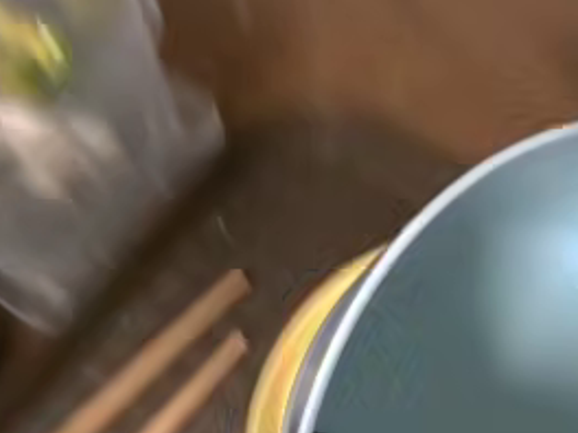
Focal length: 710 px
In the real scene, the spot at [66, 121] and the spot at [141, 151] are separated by 4 cm, point to point.
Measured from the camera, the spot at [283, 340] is 31 cm away.
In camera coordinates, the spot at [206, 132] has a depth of 36 cm.
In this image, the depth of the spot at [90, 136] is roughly 34 cm.
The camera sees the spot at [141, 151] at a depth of 36 cm.
